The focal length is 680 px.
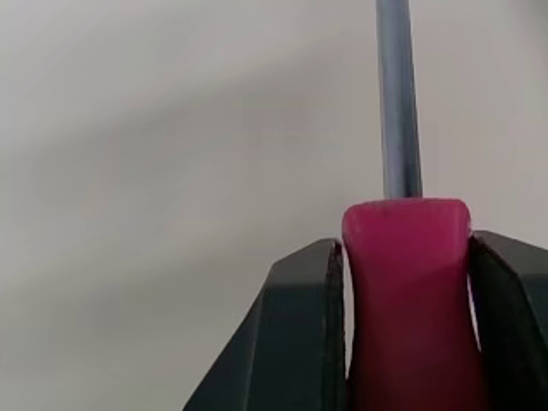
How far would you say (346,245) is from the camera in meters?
0.10

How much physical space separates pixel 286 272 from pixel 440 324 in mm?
21

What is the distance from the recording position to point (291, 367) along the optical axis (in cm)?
6.6

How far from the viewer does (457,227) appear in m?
0.09

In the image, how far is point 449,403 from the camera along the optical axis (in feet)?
0.26

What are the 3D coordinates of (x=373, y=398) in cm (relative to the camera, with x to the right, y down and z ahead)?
(1.2, 2.3, 8.2)

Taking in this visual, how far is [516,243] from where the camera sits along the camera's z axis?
0.291ft

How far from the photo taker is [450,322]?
85mm

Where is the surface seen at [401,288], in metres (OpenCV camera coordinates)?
(0.017, 0.011, 0.088)

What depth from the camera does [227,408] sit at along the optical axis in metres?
0.07

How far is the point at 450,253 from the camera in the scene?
0.294ft

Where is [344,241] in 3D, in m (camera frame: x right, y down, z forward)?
(0.010, 0.005, 0.096)

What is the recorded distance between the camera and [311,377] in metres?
0.06
